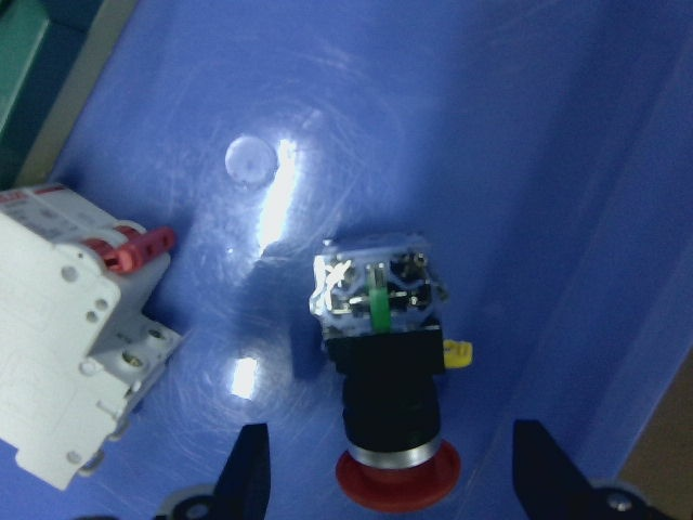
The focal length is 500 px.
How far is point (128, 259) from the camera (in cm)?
13.3
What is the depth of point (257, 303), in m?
0.164
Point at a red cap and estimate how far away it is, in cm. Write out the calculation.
Pixel: (409, 490)
Opposite edges: (340, 486), (459, 473)
Size in the image = sqrt((459 - 340)^2 + (486 - 473)^2) = 120 px
True size ≈ 3.4 cm
Depth = focal length * true size / size in the image = 500 * 3.4 / 120 = 14.2 cm
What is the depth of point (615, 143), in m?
0.146
